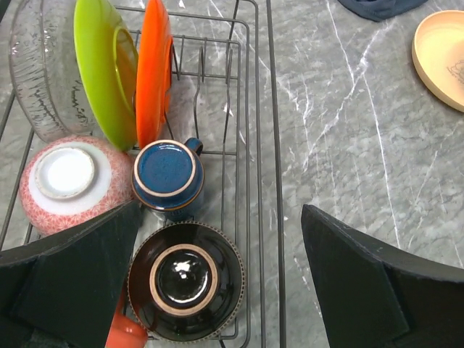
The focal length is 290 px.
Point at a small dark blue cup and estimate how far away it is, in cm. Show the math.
Pixel: (168, 177)
Endpoints: (132, 179), (204, 179)
Size in pixels = 204 - 132 = 72 px
Real size ≈ 5.9 cm
Distance = focal length · real size / size in pixels = 290 · 5.9 / 72 = 23.8 cm
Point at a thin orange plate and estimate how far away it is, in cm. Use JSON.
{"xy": [154, 70], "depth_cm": 23.1}
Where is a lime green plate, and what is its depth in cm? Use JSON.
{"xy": [106, 54], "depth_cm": 23.5}
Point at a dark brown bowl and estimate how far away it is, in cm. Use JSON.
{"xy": [185, 284], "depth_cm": 22.0}
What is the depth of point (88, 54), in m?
0.218
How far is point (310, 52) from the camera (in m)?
0.429
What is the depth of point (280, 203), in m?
0.339
